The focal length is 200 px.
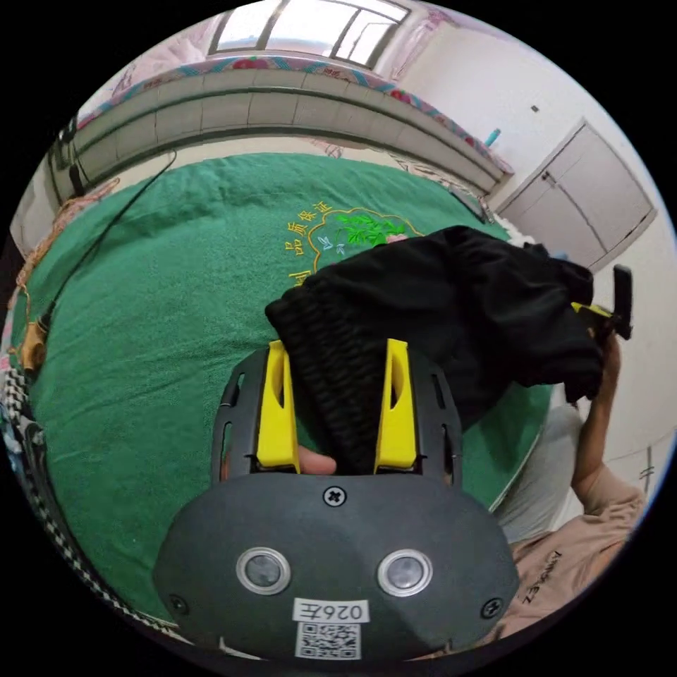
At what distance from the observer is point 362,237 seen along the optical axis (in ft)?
0.967

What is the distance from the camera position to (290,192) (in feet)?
0.935

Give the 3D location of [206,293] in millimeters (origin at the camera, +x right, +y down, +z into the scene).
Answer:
(-150, -57, 185)

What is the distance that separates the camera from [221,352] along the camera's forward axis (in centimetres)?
17.0

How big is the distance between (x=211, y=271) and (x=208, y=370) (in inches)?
4.76

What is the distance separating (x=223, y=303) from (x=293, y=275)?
0.293ft

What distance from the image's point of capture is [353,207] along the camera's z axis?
31.9 centimetres

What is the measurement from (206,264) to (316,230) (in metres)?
0.166

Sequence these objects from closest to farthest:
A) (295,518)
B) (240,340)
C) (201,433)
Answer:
(295,518), (201,433), (240,340)

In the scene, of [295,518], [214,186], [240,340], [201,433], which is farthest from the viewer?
[214,186]

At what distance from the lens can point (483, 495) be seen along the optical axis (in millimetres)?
195

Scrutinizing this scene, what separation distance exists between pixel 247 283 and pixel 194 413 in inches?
5.85

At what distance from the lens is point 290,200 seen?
0.283m

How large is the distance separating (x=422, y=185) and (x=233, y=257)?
0.575m

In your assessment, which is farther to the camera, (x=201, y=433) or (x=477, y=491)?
(x=477, y=491)

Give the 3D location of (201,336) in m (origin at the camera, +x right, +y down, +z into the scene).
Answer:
(-0.141, -0.009, 0.169)

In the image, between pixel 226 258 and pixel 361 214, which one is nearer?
pixel 226 258

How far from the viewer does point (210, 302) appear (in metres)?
0.184

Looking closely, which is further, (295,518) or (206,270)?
(206,270)

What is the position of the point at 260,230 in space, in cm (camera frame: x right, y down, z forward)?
(-11.6, -16.2, 24.2)

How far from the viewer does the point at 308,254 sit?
25.1 cm

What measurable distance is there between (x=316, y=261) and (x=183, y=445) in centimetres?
26.0

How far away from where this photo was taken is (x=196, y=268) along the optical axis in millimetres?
192
